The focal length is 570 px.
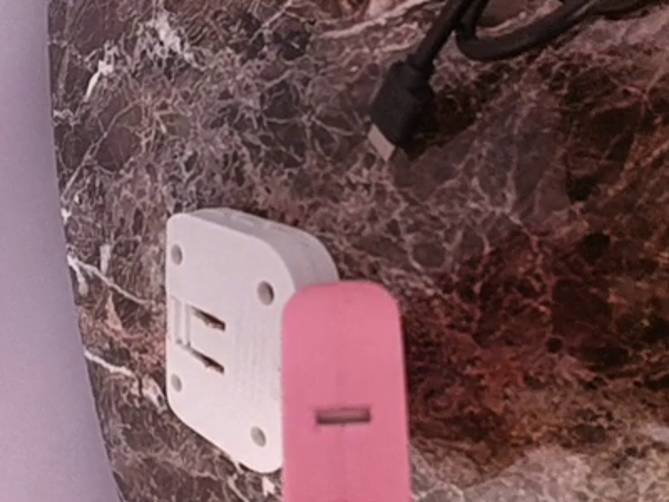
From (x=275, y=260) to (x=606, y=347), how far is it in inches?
2.84

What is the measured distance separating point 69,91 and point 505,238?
0.199 m

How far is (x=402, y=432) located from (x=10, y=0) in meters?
0.308

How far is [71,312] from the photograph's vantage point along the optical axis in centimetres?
26.7

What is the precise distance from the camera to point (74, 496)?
255 millimetres

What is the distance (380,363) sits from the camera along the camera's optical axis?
0.076 m

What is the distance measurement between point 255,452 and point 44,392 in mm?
164

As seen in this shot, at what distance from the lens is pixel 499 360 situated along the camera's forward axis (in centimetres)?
11.4

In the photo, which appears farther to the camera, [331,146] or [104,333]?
[104,333]

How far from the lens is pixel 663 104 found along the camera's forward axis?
0.086 m

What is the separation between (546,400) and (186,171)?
0.123m

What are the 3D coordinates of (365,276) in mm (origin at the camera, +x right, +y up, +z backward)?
(7, -6, -133)

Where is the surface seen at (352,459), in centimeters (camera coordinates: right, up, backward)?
(0.2, -2.7, -7.2)

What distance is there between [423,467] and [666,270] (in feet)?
0.239

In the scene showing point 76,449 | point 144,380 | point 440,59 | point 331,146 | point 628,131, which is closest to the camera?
point 628,131

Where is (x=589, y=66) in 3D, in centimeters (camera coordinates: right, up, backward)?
(4.6, 3.3, -9.3)

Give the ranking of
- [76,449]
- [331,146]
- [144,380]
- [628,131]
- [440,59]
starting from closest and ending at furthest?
[628,131] → [440,59] → [331,146] → [144,380] → [76,449]

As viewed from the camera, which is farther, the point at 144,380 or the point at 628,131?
the point at 144,380

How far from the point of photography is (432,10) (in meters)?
0.112

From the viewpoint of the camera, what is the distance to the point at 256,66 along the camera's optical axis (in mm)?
147

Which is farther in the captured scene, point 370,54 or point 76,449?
point 76,449

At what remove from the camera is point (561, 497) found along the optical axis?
0.108 metres

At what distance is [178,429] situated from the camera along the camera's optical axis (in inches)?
7.86
